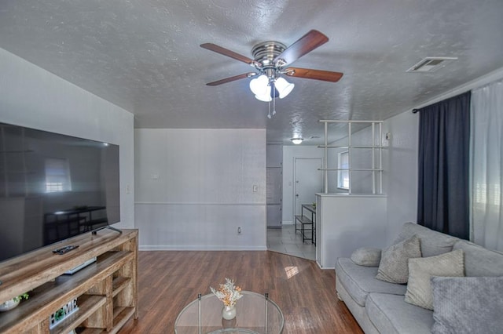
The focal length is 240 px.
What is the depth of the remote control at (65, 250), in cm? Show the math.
Edges: (53, 253), (78, 245)
Real span across the line of sight ≈ 19.1 cm
Apparent span = √((78 − 53)² + (253 − 245)²) = 26 px
Depth = focal length × real span ÷ apparent span = 240 × 19.1 ÷ 26 = 176.3 cm
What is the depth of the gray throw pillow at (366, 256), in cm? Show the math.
Edges: (350, 256), (380, 258)
Real span across the line of sight ≈ 34.3 cm
Apparent span = √((380 − 350)² + (258 − 256)²) = 30 px
Depth = focal length × real span ÷ apparent span = 240 × 34.3 ÷ 30 = 274.4 cm
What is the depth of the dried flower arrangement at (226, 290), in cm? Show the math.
Edges: (209, 287), (242, 295)
Real span across the line of sight ≈ 27.0 cm
Apparent span = √((242 − 209)² + (295 − 287)²) = 34 px
Depth = focal length × real span ÷ apparent span = 240 × 27.0 ÷ 34 = 190.6 cm
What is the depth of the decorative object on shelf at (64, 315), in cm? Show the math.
Edges: (49, 324), (77, 303)
Real span across the line of sight ≈ 24.7 cm
Apparent span = √((77 − 49)² + (324 − 303)²) = 35 px
Depth = focal length × real span ÷ apparent span = 240 × 24.7 ÷ 35 = 169.4 cm
